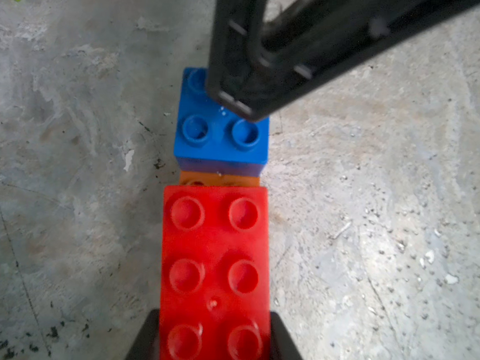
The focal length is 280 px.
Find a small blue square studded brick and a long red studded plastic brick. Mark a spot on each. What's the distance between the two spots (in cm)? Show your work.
Small blue square studded brick: pixel (220, 143), depth ≈ 9.4 cm
Long red studded plastic brick: pixel (214, 288), depth ≈ 8.0 cm
Gap in the image plane ≈ 3.9 cm
Depth gap = 9.4 - 8.0 = 1.4 cm
Straight-line distance = √(gap in the image plane² + depth gap²) = √(3.9² + 1.4²) = 4.1 cm
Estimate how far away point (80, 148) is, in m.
0.157
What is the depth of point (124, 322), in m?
0.134
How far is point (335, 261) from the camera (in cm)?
13.7
